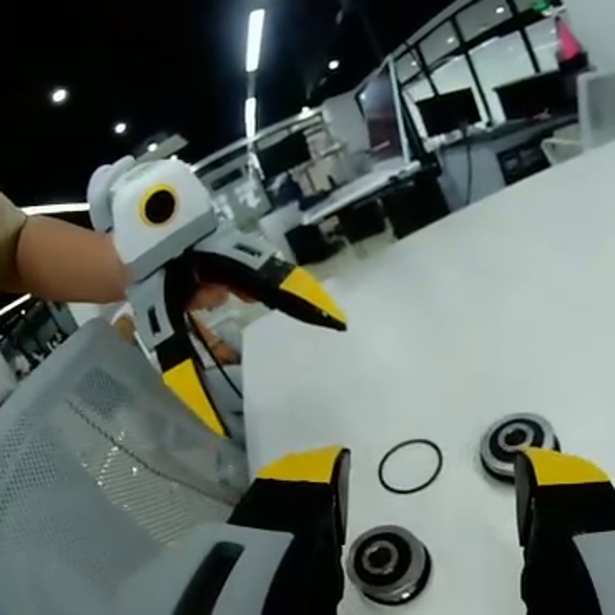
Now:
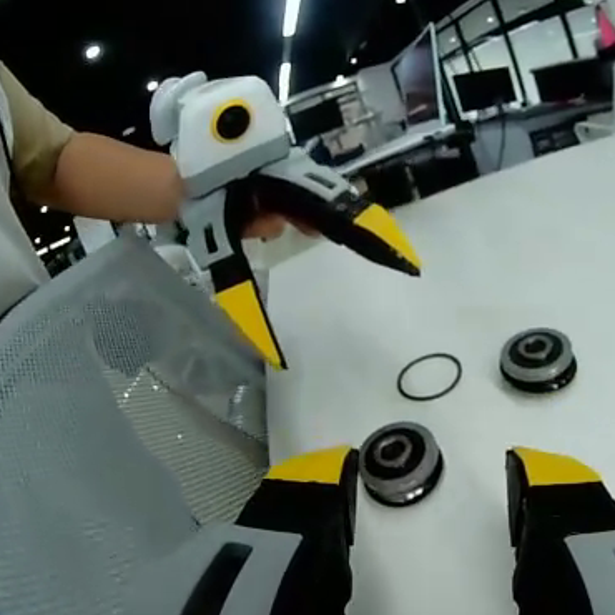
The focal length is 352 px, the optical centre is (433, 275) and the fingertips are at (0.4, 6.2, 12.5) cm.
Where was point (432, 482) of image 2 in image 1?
[422, 582]
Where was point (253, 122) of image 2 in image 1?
[178, 204]
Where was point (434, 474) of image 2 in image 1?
[423, 575]
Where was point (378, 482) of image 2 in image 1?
[368, 587]
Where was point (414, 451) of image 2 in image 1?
[401, 557]
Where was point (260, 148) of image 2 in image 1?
[188, 227]
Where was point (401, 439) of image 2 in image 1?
[386, 545]
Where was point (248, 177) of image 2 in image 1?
[183, 254]
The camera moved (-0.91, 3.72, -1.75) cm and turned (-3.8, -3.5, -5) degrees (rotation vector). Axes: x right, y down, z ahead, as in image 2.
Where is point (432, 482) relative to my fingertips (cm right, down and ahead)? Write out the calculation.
Same point in image 1: (422, 582)
Lens distortion: too large to triangulate
Estimated depth ≈ 14.4 cm
Right of the camera ≈ 0.0 cm
Down from the camera ≈ 9.7 cm
From the fingertips = (right, down, depth) − fingertips = (0.0, 9.7, 14.4) − (0.4, 6.2, 12.5) = (-0.4, 3.5, 1.9) cm
Between the fingers? no
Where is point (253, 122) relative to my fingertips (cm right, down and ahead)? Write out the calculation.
Same point in image 1: (178, 204)
Lens distortion: too large to triangulate
Estimated depth ≈ 18.3 cm
Right of the camera ≈ -11.2 cm
Down from the camera ≈ -9.6 cm
From the fingertips = (right, down, depth) − fingertips = (-11.2, -9.6, 18.3) − (0.4, 6.2, 12.5) = (-11.6, -15.8, 5.8) cm
Between the fingers? no
